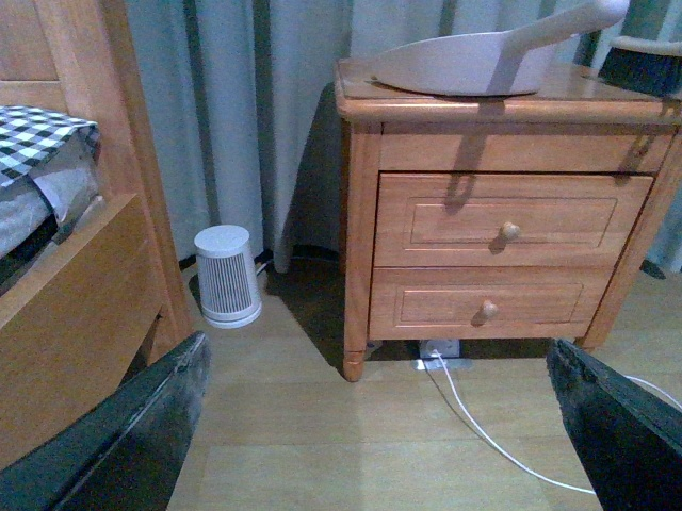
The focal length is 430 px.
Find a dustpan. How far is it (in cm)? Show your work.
Pixel: (468, 62)
Endpoints: (493, 32), (508, 95)
Size in pixels = sqrt((508 - 493)**2 + (95 - 32)**2) = 65 px
Real size ~ 7.2 cm
Depth = focal length * real size / size in pixels = 430 * 7.2 / 65 = 47.6 cm
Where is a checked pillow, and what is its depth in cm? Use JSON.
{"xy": [37, 133], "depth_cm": 40.6}
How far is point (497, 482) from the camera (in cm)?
60.8
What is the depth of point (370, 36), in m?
0.758
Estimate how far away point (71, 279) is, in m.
0.394
